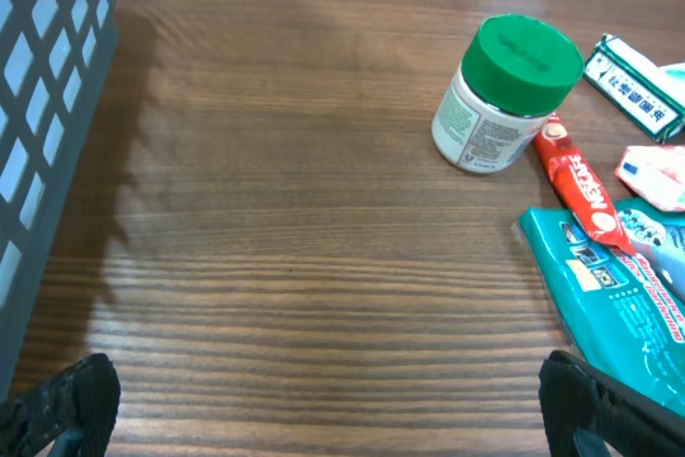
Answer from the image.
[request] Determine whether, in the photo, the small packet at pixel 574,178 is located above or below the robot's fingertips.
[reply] The small packet at pixel 574,178 appears above the robot's fingertips in the photo.
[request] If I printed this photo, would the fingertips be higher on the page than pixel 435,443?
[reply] Yes.
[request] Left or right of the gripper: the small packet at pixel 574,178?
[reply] The answer is right.
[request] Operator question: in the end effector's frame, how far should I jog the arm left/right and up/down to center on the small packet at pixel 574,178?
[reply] The gripper should go 170 mm right and 22 mm down.
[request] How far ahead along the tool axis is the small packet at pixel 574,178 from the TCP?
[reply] It's 203 mm.
